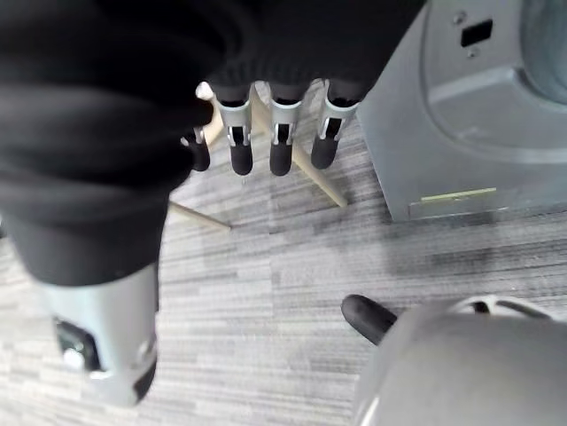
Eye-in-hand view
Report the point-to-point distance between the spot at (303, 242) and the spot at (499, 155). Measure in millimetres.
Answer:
397
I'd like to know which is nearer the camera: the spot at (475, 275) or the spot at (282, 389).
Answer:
spot at (475, 275)
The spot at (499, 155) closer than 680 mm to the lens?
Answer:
Yes.
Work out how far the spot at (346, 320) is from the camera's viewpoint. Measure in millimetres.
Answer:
547
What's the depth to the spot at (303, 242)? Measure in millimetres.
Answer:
637
